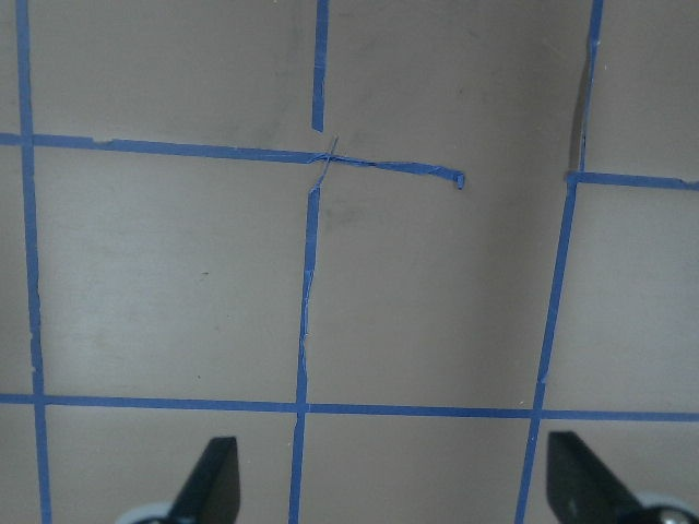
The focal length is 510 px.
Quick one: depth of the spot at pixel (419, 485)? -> 52.3 centimetres.
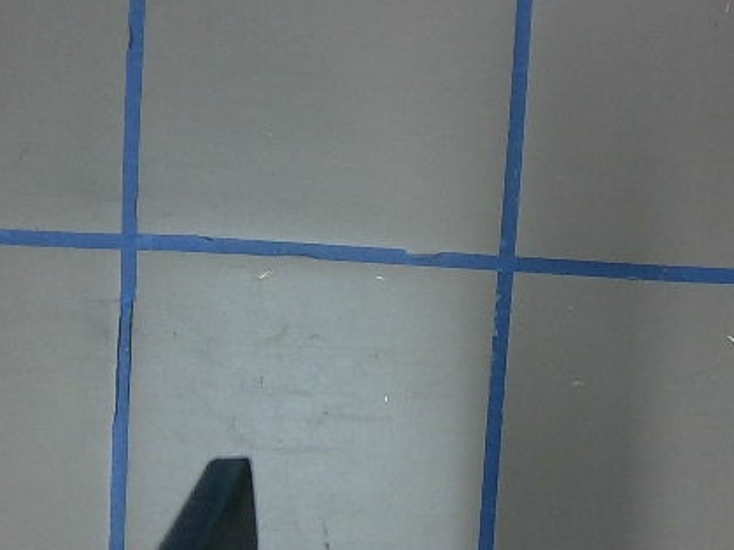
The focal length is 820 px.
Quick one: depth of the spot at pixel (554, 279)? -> 51.1 centimetres.
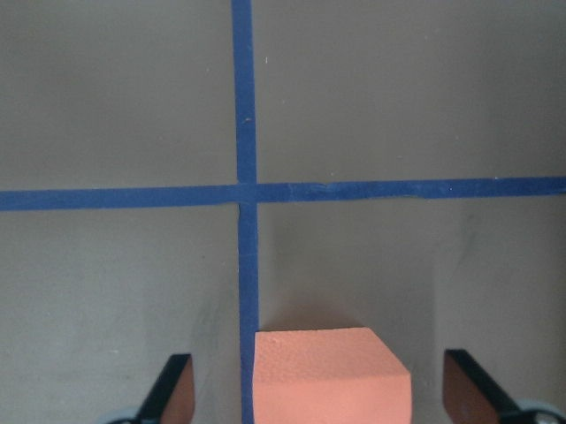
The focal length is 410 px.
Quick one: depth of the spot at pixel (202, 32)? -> 20.5 centimetres.
